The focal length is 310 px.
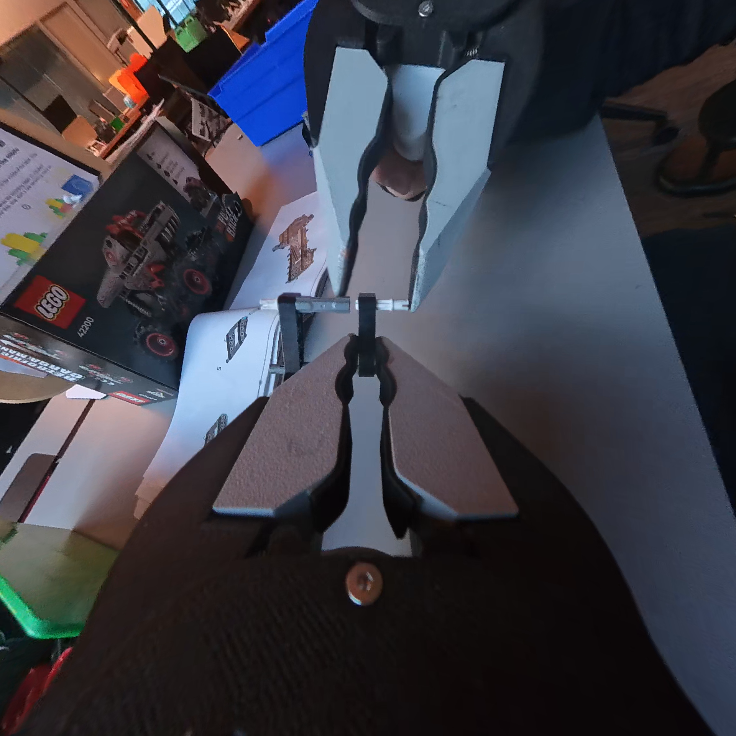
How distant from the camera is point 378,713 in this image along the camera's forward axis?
0.038 m

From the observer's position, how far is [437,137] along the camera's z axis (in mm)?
126

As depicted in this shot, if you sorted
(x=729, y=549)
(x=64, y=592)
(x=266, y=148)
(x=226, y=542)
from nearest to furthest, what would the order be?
(x=226, y=542)
(x=729, y=549)
(x=64, y=592)
(x=266, y=148)

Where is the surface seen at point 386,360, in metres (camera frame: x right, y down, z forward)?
(0.007, -0.003, 0.115)

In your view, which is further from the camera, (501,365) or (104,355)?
(104,355)

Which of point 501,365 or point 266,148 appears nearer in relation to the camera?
point 501,365

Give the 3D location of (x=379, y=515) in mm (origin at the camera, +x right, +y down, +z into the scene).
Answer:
(6, 79, 164)

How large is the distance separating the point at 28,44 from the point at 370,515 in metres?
7.688

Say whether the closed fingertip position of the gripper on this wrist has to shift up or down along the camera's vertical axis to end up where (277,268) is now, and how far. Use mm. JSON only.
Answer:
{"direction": "up", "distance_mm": 94}

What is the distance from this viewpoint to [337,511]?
77 mm

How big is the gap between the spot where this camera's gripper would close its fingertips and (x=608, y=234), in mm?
152

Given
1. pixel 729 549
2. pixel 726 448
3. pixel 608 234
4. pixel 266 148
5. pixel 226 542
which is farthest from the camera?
pixel 266 148

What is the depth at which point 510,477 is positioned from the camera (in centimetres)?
7.1

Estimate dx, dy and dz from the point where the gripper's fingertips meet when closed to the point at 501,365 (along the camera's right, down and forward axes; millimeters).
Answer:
(74, 14, 18)

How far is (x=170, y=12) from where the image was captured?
15.745 ft

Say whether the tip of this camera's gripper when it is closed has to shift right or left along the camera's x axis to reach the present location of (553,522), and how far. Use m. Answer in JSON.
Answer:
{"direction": "right", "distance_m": 0.038}

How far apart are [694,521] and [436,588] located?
0.123 m

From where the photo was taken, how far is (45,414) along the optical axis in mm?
482

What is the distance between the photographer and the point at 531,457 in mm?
76

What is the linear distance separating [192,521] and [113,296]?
0.941 ft

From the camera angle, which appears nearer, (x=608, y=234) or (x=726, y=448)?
(x=608, y=234)

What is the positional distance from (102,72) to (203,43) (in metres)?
4.279

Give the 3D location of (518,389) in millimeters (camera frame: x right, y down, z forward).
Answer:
(78, 11, 160)

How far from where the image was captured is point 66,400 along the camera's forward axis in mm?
468

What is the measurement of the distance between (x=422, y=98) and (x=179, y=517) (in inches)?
7.53

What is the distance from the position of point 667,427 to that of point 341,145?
177 millimetres

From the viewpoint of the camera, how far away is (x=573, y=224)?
19.0cm
